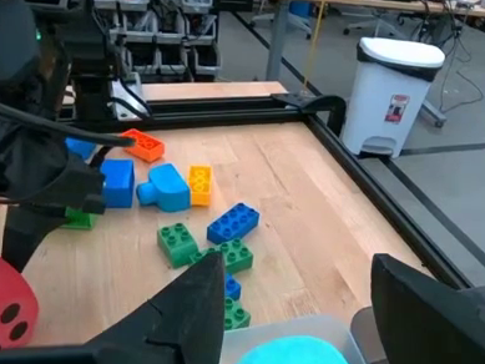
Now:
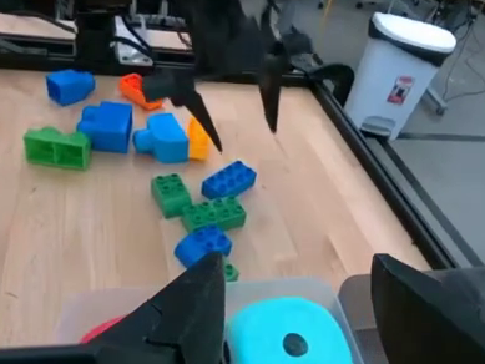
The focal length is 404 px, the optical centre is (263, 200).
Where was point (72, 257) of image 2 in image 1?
[86, 317]
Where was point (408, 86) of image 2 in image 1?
[403, 104]
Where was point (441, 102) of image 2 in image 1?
[439, 115]
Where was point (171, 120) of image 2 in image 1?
[171, 170]
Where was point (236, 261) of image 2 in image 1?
[246, 303]
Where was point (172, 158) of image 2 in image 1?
[176, 208]
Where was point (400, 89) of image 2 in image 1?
[396, 107]
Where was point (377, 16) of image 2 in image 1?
[364, 41]
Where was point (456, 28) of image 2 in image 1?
[443, 42]
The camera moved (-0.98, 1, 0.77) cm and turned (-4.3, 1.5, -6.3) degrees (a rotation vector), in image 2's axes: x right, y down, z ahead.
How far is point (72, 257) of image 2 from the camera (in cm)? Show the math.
Same point in image 1: (86, 317)
Lens distortion: small
Corrected for the turn = (86, 317) rotated by (4.3, -1.5, 6.3) degrees = (66, 266)
Parallax in y = 266 - 257 = 9 px, too small to triangulate
Estimated depth ≈ 37.3 cm
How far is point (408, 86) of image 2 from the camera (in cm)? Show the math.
Same point in image 1: (403, 104)
Lens distortion: small
Corrected for the turn = (403, 104) rotated by (4.3, -1.5, 6.3) degrees = (405, 88)
Parallax in x = 405 - 408 = -3 px, too small to triangulate
Estimated depth ≈ 208.9 cm
